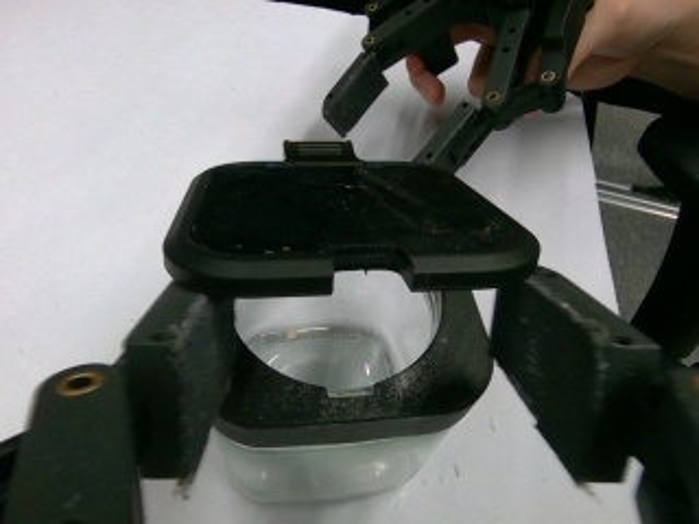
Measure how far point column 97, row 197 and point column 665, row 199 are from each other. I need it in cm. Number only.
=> 138.7
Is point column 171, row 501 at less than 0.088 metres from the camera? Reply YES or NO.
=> NO
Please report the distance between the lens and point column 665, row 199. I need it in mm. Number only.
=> 1256
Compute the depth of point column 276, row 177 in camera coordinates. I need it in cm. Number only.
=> 11.8
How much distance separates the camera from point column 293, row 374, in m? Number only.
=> 0.195
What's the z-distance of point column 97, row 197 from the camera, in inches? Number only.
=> 9.8
